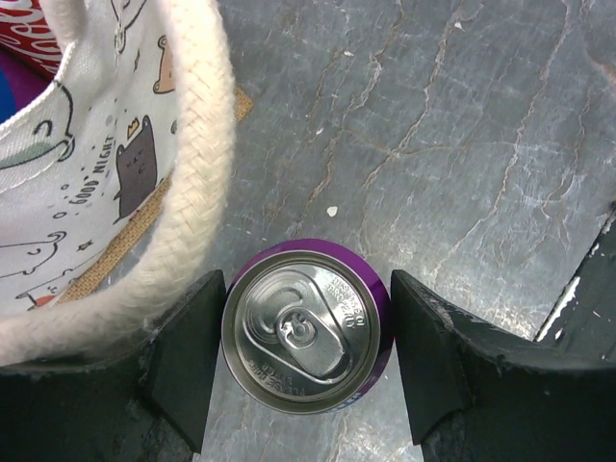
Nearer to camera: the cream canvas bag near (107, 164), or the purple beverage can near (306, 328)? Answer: The purple beverage can, it seems.
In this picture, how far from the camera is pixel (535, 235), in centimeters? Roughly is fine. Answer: It's roughly 24 centimeters from the lens.
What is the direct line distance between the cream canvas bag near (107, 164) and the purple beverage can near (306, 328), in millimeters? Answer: About 114 millimeters.
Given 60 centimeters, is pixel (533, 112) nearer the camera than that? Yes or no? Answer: Yes.
